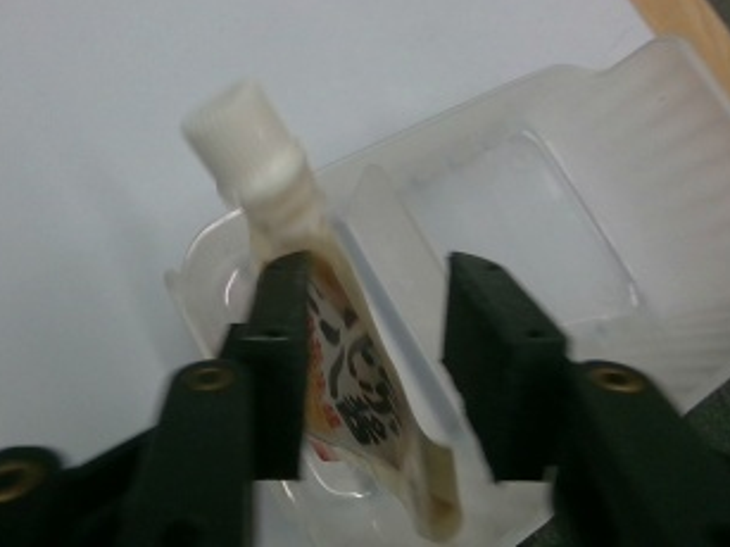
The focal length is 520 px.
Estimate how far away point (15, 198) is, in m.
0.241
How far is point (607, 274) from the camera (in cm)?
28.5
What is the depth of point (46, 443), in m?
0.219
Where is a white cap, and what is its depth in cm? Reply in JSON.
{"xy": [246, 148], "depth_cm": 8.4}
